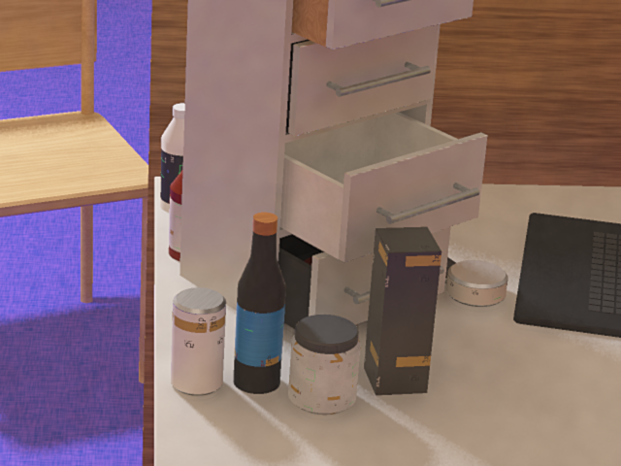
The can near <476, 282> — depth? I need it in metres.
2.40

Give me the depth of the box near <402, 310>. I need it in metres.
2.13

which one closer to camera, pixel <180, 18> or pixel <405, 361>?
pixel <405, 361>

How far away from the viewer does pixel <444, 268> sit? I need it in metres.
2.40

